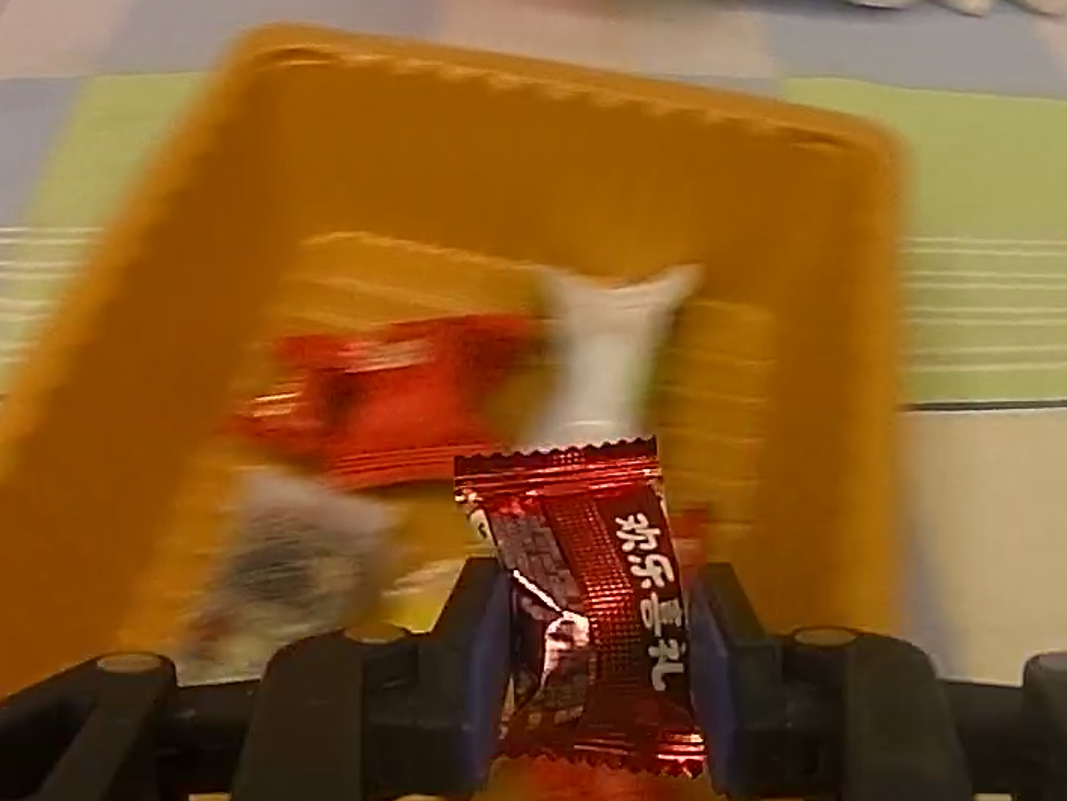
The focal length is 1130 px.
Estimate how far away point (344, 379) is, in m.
0.31
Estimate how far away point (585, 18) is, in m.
0.49
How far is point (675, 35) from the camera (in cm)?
48.9
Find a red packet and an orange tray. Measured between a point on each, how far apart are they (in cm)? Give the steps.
Red packet: at (579, 531), depth ~ 16.2 cm
Orange tray: at (336, 184), depth ~ 36.6 cm
Gap in the image plane ~ 11.4 cm
Depth gap = 36.6 - 16.2 = 20.4 cm
Total distance = sqrt(gap in the image plane**2 + depth gap**2) = sqrt(11.4**2 + 20.4**2) = 23.4 cm
